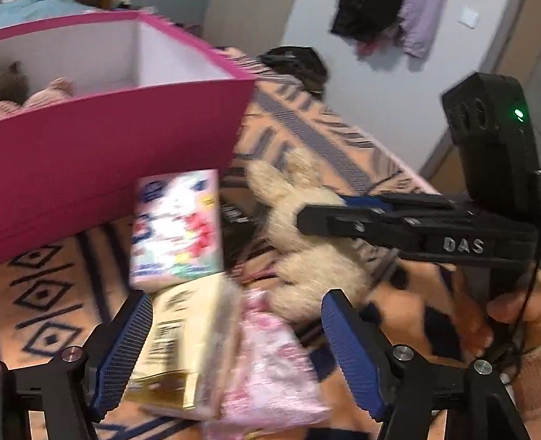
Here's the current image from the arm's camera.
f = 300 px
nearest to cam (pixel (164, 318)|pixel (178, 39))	pixel (164, 318)
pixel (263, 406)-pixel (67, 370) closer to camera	pixel (67, 370)
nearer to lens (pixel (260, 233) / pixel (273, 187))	pixel (273, 187)
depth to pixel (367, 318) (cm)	22.6
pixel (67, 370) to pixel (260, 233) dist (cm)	19.8
